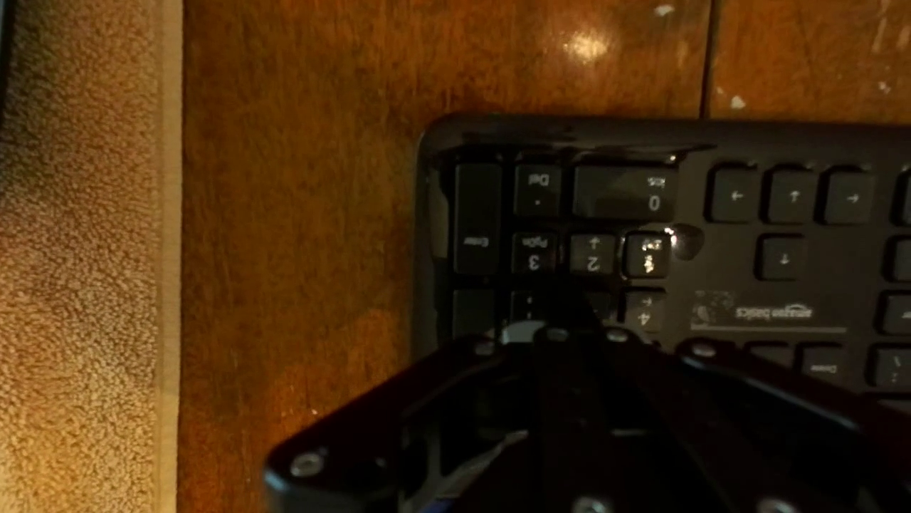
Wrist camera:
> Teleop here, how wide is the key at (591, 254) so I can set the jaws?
1.5cm.
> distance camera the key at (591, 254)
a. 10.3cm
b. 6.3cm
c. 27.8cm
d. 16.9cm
d. 16.9cm
